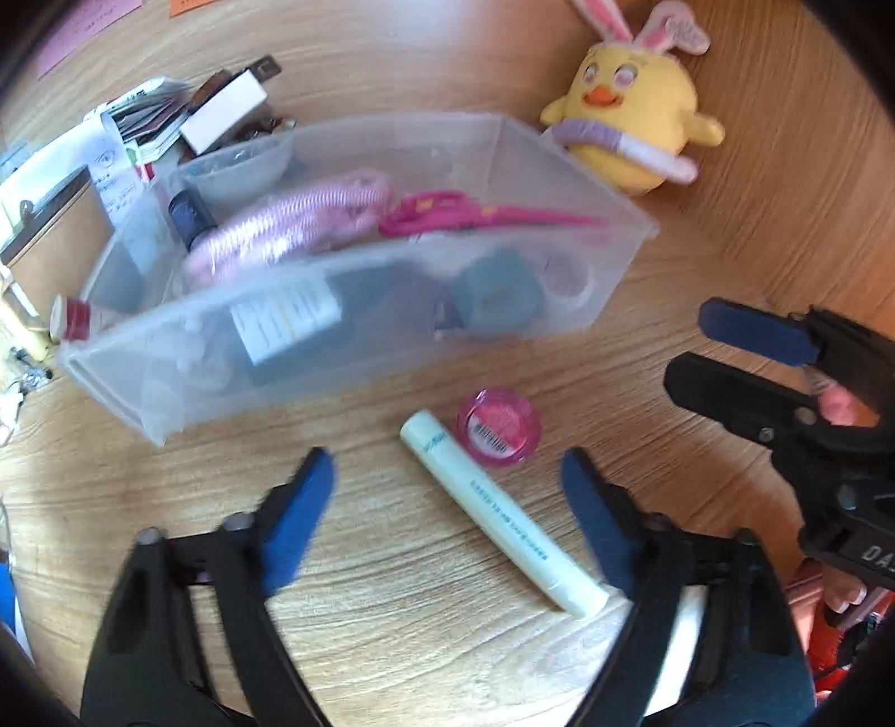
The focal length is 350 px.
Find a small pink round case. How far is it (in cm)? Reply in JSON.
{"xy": [498, 425], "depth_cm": 13.9}
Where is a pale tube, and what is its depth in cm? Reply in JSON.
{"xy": [504, 515], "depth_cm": 11.3}
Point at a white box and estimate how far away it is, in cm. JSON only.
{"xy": [224, 112], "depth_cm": 16.9}
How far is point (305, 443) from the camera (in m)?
0.14
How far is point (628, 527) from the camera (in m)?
0.07
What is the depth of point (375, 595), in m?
0.10
